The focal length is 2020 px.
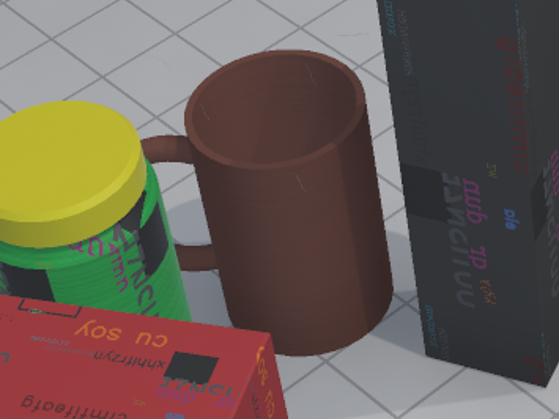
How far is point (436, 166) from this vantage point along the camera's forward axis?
679mm

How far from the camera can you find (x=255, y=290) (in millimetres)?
745

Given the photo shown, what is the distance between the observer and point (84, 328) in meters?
0.561

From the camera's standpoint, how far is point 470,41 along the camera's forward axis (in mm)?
633

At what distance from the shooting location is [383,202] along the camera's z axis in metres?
0.818
